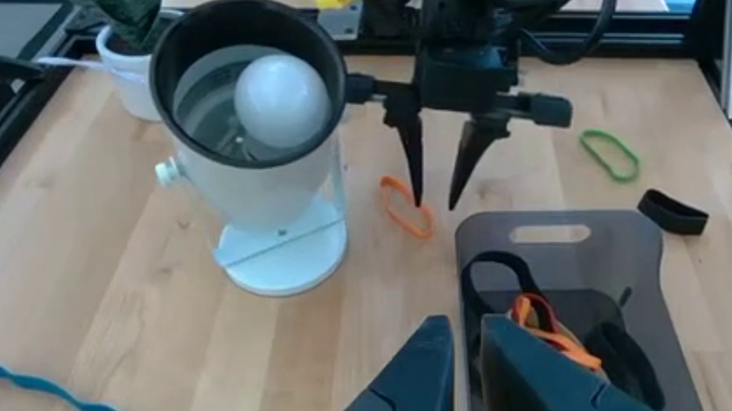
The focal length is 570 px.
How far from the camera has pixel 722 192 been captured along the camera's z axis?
0.488m

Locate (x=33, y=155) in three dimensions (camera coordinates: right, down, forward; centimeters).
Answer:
(-32.1, -4.8, 57.5)

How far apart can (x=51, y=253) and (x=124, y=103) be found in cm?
19.0

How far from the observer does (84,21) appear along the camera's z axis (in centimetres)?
70.8

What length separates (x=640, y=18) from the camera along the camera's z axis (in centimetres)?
66.5

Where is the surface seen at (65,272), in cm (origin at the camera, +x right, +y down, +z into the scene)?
(-24.1, 5.5, 47.1)

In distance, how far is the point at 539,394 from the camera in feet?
0.230

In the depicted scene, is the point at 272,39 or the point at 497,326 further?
the point at 272,39

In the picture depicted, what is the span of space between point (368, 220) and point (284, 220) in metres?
0.109

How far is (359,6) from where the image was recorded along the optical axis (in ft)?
2.266

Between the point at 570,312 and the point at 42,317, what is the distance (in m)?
0.400

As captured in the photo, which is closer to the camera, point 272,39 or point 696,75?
point 272,39

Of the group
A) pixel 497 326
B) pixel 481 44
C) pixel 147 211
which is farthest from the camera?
pixel 147 211

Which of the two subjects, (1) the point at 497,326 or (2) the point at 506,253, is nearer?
(1) the point at 497,326

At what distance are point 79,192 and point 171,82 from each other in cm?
25.2

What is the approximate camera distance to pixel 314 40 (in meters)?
0.357

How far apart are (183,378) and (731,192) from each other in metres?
0.486

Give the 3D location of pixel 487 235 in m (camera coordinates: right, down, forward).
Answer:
(0.084, 0.021, 0.383)

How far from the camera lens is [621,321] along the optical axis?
0.399 m

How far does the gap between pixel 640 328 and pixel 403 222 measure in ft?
0.672

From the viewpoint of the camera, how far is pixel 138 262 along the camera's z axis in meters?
0.475

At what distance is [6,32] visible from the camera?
102.46 inches

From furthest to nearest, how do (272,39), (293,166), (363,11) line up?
(363,11) > (272,39) > (293,166)
